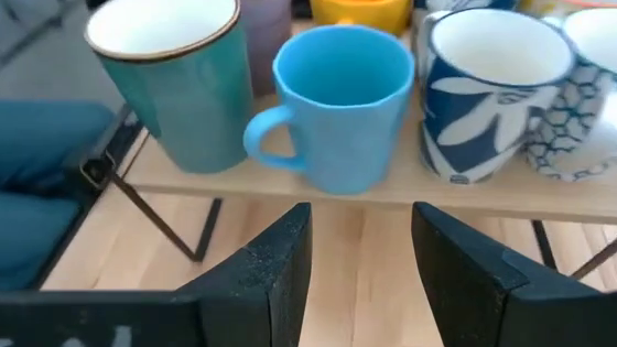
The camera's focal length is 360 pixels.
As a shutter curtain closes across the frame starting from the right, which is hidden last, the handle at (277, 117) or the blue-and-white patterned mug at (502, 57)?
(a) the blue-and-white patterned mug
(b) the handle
(b) the handle

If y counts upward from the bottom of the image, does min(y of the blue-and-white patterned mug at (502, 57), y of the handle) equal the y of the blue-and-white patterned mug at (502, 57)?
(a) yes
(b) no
(b) no

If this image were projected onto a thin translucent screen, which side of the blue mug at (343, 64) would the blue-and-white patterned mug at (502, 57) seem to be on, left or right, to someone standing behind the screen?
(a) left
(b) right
(a) left

